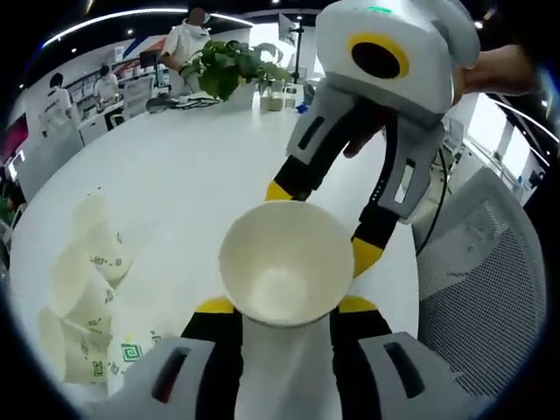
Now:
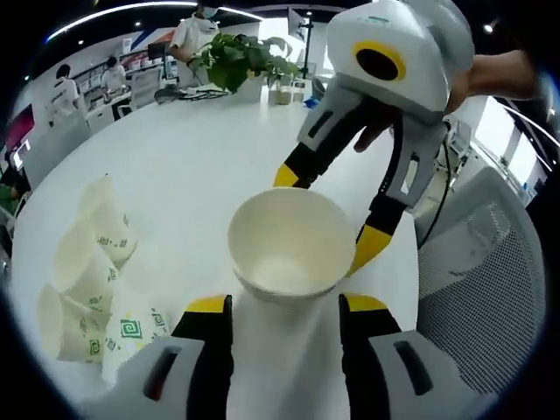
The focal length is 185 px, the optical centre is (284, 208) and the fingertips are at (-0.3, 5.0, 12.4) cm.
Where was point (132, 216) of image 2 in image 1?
[126, 231]
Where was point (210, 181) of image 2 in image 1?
[203, 193]
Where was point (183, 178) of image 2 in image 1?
[176, 190]
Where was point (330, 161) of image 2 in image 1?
[324, 173]
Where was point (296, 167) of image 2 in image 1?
[287, 183]
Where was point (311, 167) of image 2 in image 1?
[305, 182]
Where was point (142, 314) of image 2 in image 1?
[142, 337]
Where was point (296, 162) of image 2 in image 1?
[287, 177]
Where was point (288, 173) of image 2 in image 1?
[278, 190]
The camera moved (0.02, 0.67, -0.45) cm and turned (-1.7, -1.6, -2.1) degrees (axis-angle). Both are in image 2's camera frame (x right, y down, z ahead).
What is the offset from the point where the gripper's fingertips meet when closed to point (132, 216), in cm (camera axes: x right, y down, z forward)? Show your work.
In image 1: (126, 231)
Lens distortion: too large to triangulate
Depth by eye ≈ 20.4 cm
Right of the camera ≈ -22.4 cm
Down from the camera ≈ 1.1 cm
From the fingertips = (right, down, depth) - fingertips = (-22.4, 1.1, 20.4) - (-0.3, 5.0, 12.4) = (-22.1, -3.9, 8.0) cm
Is that point where the fingertips would close? no
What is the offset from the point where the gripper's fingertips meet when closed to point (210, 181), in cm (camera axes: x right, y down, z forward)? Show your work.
In image 1: (203, 193)
Lens distortion: small
With the camera's turn undone = (203, 193) rotated by (1.7, 1.6, 2.1) degrees = (210, 185)
Disparity in y = 185 - 181 = 4 px, too small to triangulate
Depth by eye ≈ 27.1 cm
Right of the camera ≈ -11.6 cm
Down from the camera ≈ -4.3 cm
From the fingertips = (right, down, depth) - fingertips = (-11.6, -4.3, 27.1) - (-0.3, 5.0, 12.4) = (-11.3, -9.3, 14.7) cm
Is that point where the fingertips would close? no
